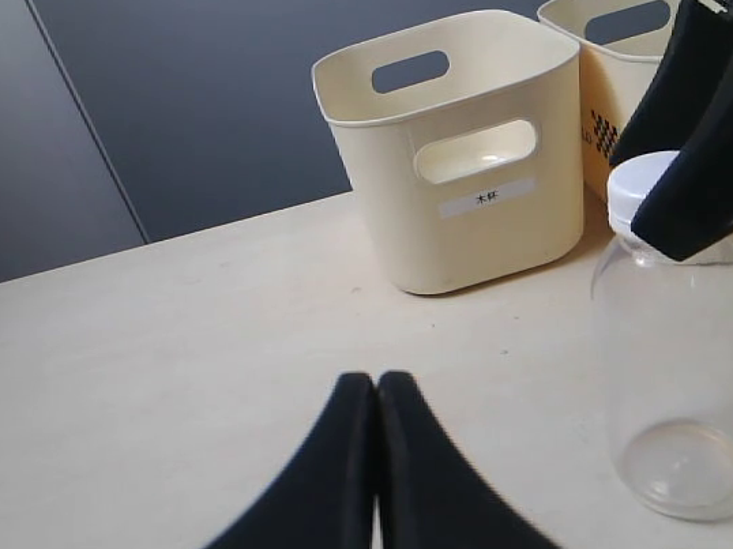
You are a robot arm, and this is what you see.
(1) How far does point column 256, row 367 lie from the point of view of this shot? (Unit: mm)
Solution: 500 mm
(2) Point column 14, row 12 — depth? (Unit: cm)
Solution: 91 cm
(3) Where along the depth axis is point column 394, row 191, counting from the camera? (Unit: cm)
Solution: 47 cm
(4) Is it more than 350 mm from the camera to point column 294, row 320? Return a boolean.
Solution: true
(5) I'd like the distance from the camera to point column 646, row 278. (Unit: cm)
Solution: 27 cm
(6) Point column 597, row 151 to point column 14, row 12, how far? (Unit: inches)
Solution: 32 in
